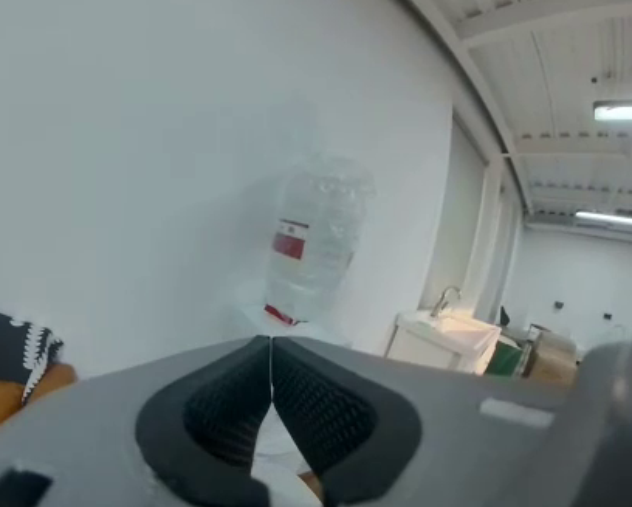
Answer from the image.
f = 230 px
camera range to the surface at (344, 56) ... 84.5 cm.
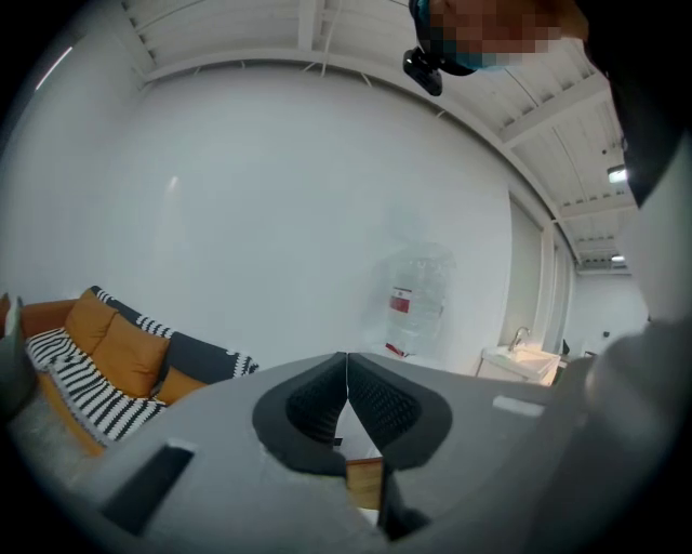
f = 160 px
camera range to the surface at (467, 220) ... 99.4 cm.
